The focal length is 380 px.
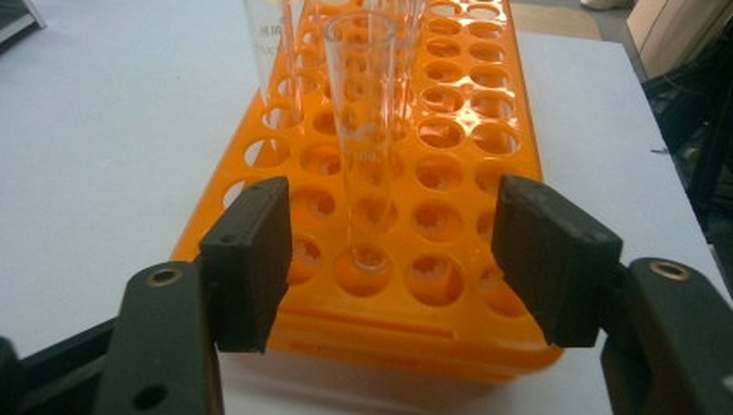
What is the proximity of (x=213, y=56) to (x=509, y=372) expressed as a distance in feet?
0.909

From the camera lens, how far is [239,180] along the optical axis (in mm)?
139

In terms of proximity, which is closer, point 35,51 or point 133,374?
point 133,374

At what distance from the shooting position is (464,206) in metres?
0.133

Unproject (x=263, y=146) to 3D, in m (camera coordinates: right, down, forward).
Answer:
(-0.042, -0.025, 0.153)

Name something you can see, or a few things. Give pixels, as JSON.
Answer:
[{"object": "clear glass test tube", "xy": [360, 147]}]

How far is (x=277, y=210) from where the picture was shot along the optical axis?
3.41 inches

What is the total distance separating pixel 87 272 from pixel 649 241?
0.267 metres

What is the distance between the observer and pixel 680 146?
46.53 inches

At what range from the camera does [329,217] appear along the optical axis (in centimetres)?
13.0

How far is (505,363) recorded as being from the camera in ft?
0.347

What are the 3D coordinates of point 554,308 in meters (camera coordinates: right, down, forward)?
(0.038, 0.020, 0.075)

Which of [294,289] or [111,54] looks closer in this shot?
[294,289]

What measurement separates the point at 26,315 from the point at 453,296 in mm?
174

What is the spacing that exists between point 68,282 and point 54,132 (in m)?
0.112

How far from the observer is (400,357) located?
11.7 centimetres

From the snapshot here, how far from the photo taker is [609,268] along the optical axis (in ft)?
0.230

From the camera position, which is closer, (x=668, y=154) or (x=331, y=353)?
(x=331, y=353)
